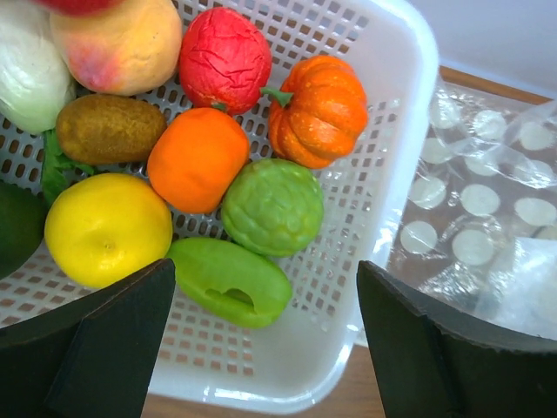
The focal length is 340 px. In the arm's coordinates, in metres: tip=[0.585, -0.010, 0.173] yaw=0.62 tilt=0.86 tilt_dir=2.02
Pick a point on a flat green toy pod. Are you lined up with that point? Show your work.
Flat green toy pod: pixel (228, 280)
Spot straight below the gripper: (245, 247)
Gap right in the image ~ -0.011 m
Gap up in the image ~ -0.024 m
Image right, in the arm's axes = (cos(yaw), sin(yaw)) = (cos(0.62), sin(0.62)) = (0.814, 0.581)
Image up, in the arm's axes = (-sin(yaw), cos(yaw)) = (-0.581, 0.814)
Move = gap right * image right + gap up * image up = -0.011 * (0.814, 0.581) + (-0.024) * (-0.581, 0.814) = (0.005, -0.026) m
New position = tip + move = (0.585, -0.010) + (0.005, -0.026) = (0.590, -0.036) m
Distance to move = sqrt(0.005**2 + (-0.026)**2) = 0.026 m
Lined up (within 0.02 m)? 0.026 >= 0.02, so no
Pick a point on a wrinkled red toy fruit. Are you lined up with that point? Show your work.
Wrinkled red toy fruit: pixel (224, 59)
Spot straight below the gripper: (245, 247)
Gap right in the image ~ -0.015 m
Gap up in the image ~ 0.125 m
Image right, in the arm's axes = (cos(yaw), sin(yaw)) = (cos(0.62), sin(0.62)) = (0.814, 0.581)
Image up, in the arm's axes = (-sin(yaw), cos(yaw)) = (-0.581, 0.814)
Move = gap right * image right + gap up * image up = -0.015 * (0.814, 0.581) + 0.125 * (-0.581, 0.814) = (-0.085, 0.093) m
New position = tip + move = (0.585, -0.010) + (-0.085, 0.093) = (0.500, 0.083) m
Distance to move = sqrt((-0.085)**2 + 0.093**2) = 0.126 m
Lined up (within 0.02 m)? 0.126 >= 0.02, so no
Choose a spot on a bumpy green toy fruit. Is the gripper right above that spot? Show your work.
Bumpy green toy fruit: pixel (271, 206)
Spot straight below the gripper: (245, 247)
Gap right in the image ~ 0.017 m
Gap up in the image ~ 0.029 m
Image right, in the arm's axes = (cos(yaw), sin(yaw)) = (cos(0.62), sin(0.62)) = (0.814, 0.581)
Image up, in the arm's axes = (-sin(yaw), cos(yaw)) = (-0.581, 0.814)
Move = gap right * image right + gap up * image up = 0.017 * (0.814, 0.581) + 0.029 * (-0.581, 0.814) = (-0.003, 0.033) m
New position = tip + move = (0.585, -0.010) + (-0.003, 0.033) = (0.582, 0.023) m
Distance to move = sqrt((-0.003)**2 + 0.033**2) = 0.033 m
Lined up (within 0.02 m)? 0.033 >= 0.02, so no
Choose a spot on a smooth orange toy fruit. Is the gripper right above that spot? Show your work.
Smooth orange toy fruit: pixel (196, 158)
Spot straight below the gripper: (245, 247)
Gap right in the image ~ -0.033 m
Gap up in the image ~ 0.059 m
Image right, in the arm's axes = (cos(yaw), sin(yaw)) = (cos(0.62), sin(0.62)) = (0.814, 0.581)
Image up, in the arm's axes = (-sin(yaw), cos(yaw)) = (-0.581, 0.814)
Move = gap right * image right + gap up * image up = -0.033 * (0.814, 0.581) + 0.059 * (-0.581, 0.814) = (-0.061, 0.029) m
New position = tip + move = (0.585, -0.010) + (-0.061, 0.029) = (0.524, 0.019) m
Distance to move = sqrt((-0.061)**2 + 0.029**2) = 0.068 m
Lined up (within 0.02 m)? 0.068 >= 0.02, so no
